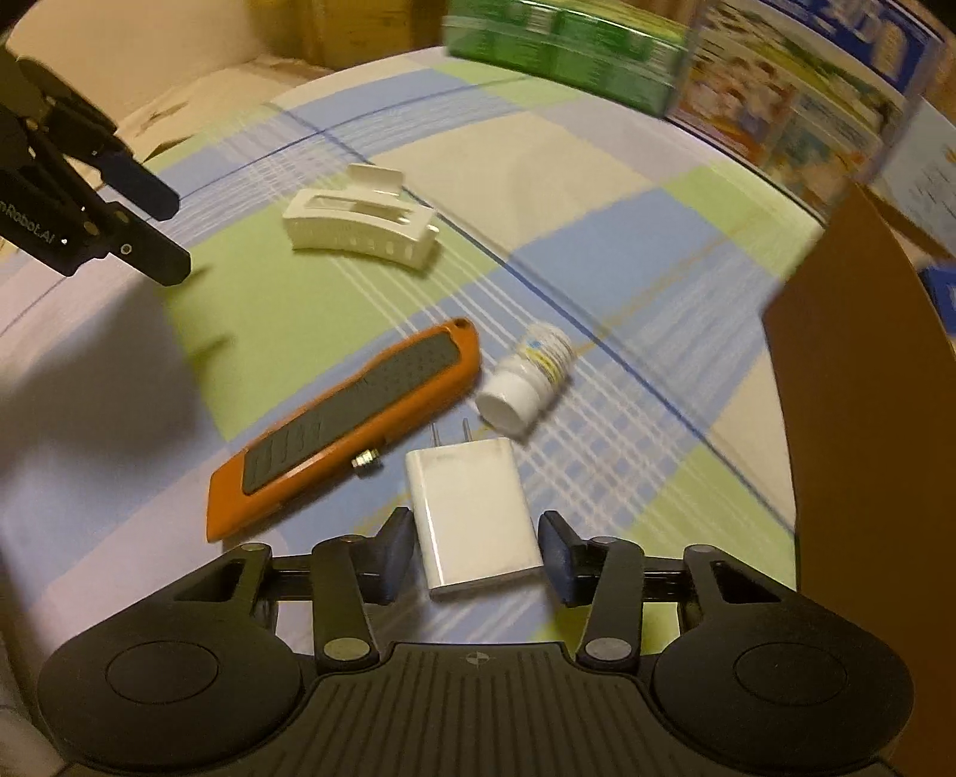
(1) If you crop this photo from the bottom edge upward, is the small white bottle seen at 529,376 the last of the two to be cut away, compared with the white plug charger seen at 471,513?
Solution: yes
(2) If the photo were rotated 180 degrees, would the orange utility knife seen at 353,418 be to the left or right of the small white bottle seen at 529,376?
Solution: right
(3) Would moving the small white bottle seen at 529,376 leftward in the camera view bring it horizontally closer to the orange utility knife seen at 353,418?
Solution: yes
